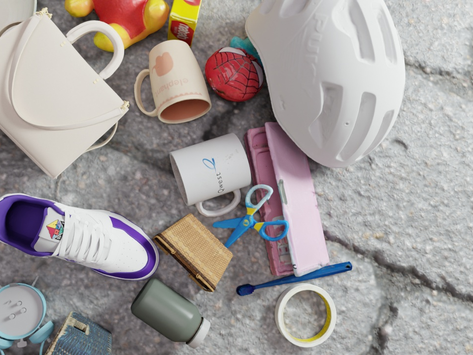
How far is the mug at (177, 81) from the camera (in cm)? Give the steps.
Edge pixels: (172, 39), (172, 123)
Real size ~ 12.6 cm
Apparent size = 123 - 39 = 84 px
Focal length ~ 450 px
Depth = focal length * real size / apparent size = 450 * 12.6 / 84 = 67.5 cm
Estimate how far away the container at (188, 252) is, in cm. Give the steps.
Edge pixels: (157, 234), (214, 290)
Real size ~ 11.7 cm
Apparent size = sqrt((214 - 157)**2 + (290 - 234)**2) = 80 px
Depth = focal length * real size / apparent size = 450 * 11.7 / 80 = 65.8 cm
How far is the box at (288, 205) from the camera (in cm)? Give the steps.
Edge pixels: (269, 122), (302, 275)
Real size ~ 23.7 cm
Apparent size = sqrt((302 - 269)**2 + (275 - 122)**2) = 157 px
Depth = focal length * real size / apparent size = 450 * 23.7 / 157 = 67.9 cm
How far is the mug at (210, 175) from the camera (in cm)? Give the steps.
Edge pixels: (203, 141), (225, 213)
Real size ~ 11.2 cm
Apparent size = sqrt((225 - 203)**2 + (213 - 141)**2) = 75 px
Depth = focal length * real size / apparent size = 450 * 11.2 / 75 = 67.2 cm
